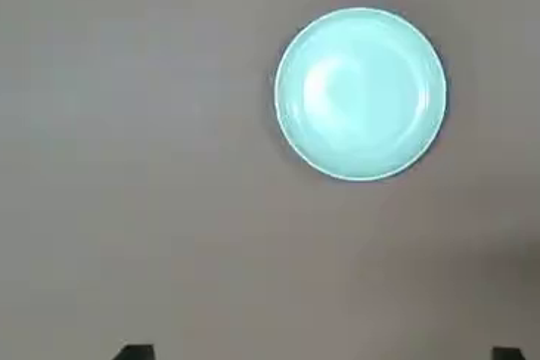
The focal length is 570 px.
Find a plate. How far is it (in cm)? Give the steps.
Location: (360, 95)
Opposite edges: (273, 94), (447, 94)
Size in pixels = 447 − 273 = 174 px
True size ≈ 20.3 cm
Depth = focal length × true size ÷ size in pixels = 570 × 20.3 ÷ 174 = 66.5 cm
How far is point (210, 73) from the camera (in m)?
0.684
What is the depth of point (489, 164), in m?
0.701
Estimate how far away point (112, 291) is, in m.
0.705
